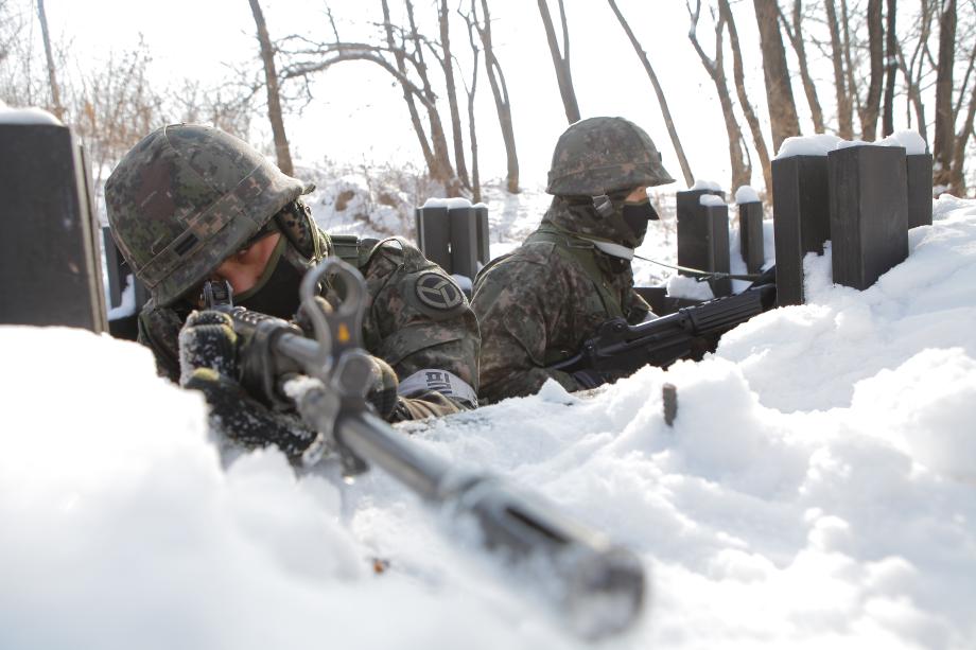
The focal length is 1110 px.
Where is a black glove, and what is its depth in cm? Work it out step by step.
Position in the image: (226, 389)
Opposite edges: (185, 325), (292, 458)
Apparent size = sqrt((292 - 185)^2 + (458 - 325)^2) = 171 px
Physical size ≈ 19.2 cm
Distance from the camera = focal length * physical size / apparent size = 1110 * 19.2 / 171 = 124.6 cm
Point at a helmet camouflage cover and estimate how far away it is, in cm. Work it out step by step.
Position in the image: (190, 205)
Opposite edges: (120, 249), (264, 158)
Apparent size = sqrt((264 - 120)^2 + (249 - 158)^2) = 170 px
Physical size ≈ 25.4 cm
Distance from the camera = focal length * physical size / apparent size = 1110 * 25.4 / 170 = 165.8 cm
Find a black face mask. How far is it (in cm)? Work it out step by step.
Position in the image: (275, 292)
Opposite edges: (251, 310), (297, 270)
Apparent size = sqrt((297 - 251)^2 + (310 - 270)^2) = 61 px
Physical size ≈ 9.2 cm
Distance from the camera = focal length * physical size / apparent size = 1110 * 9.2 / 61 = 167.4 cm
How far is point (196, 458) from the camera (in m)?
0.993
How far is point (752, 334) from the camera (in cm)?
159.1
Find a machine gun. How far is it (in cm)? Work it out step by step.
Position in the image: (446, 487)
Opposite edges: (207, 283), (633, 620)
Apparent size = sqrt((633 - 207)^2 + (620 - 283)^2) = 543 px
Physical size ≈ 46.4 cm
Distance from the camera = focal length * physical size / apparent size = 1110 * 46.4 / 543 = 94.9 cm
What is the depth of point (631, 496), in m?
1.137
